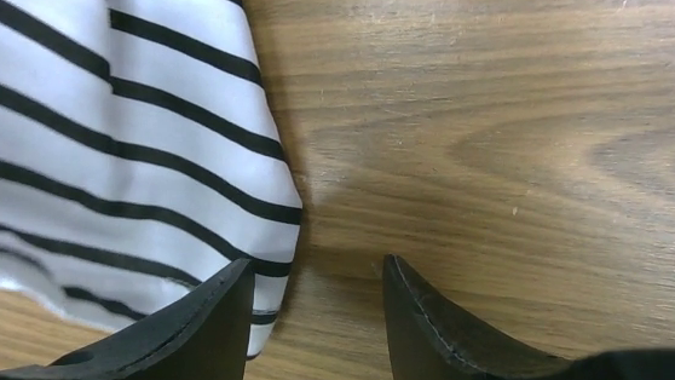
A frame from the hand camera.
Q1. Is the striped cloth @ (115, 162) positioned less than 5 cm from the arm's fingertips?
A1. No.

